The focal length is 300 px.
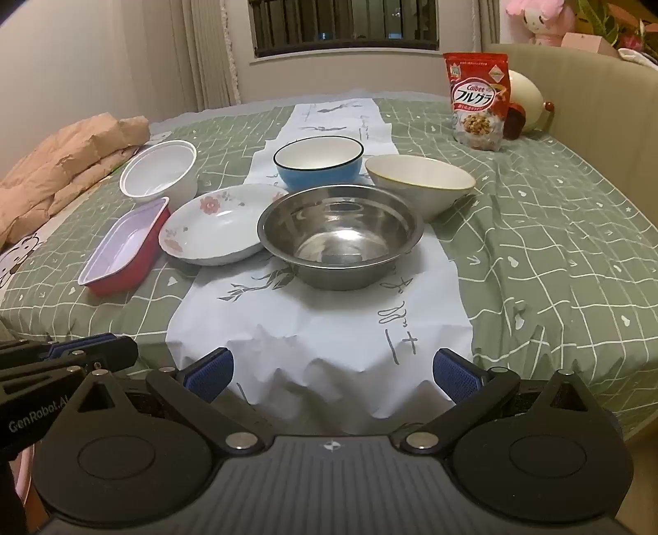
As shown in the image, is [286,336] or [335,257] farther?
[335,257]

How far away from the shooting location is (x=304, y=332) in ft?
0.84

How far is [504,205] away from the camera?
1.332ft

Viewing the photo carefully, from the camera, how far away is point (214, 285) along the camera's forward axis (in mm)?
320

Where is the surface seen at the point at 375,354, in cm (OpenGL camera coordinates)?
(3.5, -6.0, -23.4)

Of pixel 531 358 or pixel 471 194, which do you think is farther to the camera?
pixel 471 194

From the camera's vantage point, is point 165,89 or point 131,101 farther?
point 165,89

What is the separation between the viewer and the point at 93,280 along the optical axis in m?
0.29

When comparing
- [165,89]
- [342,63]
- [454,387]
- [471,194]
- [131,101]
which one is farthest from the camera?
[342,63]

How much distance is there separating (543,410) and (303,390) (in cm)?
20.2

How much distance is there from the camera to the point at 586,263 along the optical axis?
11.53 inches

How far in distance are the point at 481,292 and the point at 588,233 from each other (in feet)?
0.90

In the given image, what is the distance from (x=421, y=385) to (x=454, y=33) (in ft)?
7.86

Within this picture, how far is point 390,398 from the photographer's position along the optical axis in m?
0.22

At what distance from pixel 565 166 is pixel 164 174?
0.89 m

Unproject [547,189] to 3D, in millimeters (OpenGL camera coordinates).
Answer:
(405, 166, -457)

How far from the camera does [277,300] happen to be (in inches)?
11.40

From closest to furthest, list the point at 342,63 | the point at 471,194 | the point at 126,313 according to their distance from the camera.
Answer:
the point at 126,313
the point at 471,194
the point at 342,63

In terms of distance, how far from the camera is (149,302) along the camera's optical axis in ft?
1.01

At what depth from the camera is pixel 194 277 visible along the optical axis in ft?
1.10

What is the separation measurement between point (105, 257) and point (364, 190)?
14.92 inches

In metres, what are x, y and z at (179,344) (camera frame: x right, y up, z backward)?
(-0.144, -0.063, -0.260)

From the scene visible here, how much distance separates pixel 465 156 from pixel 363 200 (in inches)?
13.83
